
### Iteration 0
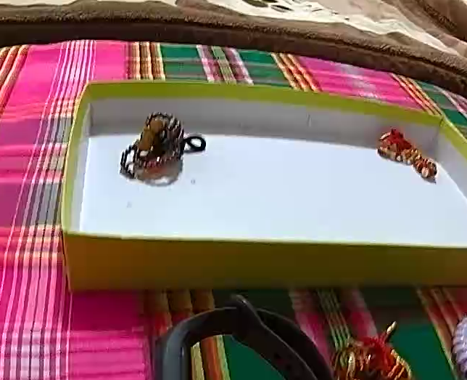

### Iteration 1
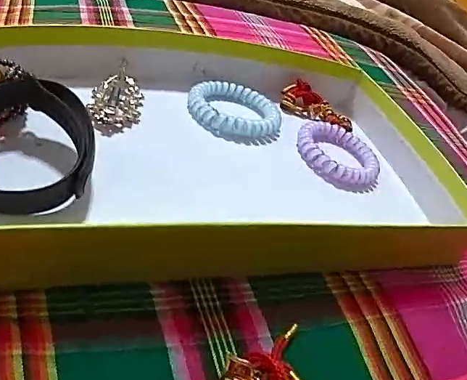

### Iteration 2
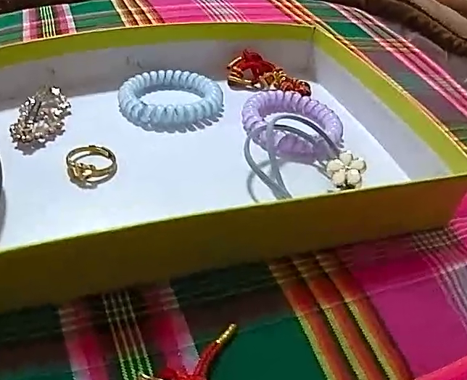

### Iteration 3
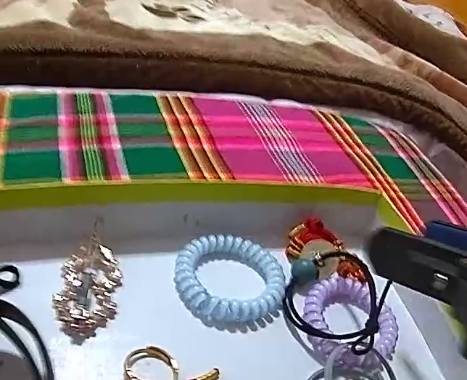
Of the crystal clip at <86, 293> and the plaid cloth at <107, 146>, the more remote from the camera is the plaid cloth.
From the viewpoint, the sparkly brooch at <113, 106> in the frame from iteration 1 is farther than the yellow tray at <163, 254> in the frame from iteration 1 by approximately 7.3 cm.
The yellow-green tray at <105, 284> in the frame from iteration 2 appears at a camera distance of 13.6 cm.
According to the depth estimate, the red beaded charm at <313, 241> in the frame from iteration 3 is 23.7 cm from the camera.
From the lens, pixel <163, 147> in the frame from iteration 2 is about 20.1 cm away.
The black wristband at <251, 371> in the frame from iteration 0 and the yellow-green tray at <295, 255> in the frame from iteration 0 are 5.2 cm apart.
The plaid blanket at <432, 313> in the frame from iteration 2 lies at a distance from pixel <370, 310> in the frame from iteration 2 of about 2.8 cm.
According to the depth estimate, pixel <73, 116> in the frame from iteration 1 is 17.0 cm from the camera.
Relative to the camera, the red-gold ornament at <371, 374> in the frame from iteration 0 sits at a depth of 16.3 cm.
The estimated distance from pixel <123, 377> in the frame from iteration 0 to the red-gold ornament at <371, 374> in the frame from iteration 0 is 9.9 cm.
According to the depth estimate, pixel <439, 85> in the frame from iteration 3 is 82.5 cm from the camera.
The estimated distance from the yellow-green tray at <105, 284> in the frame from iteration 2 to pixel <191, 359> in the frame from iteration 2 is 3.7 cm.
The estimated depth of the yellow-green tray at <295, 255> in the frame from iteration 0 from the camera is 18.6 cm.
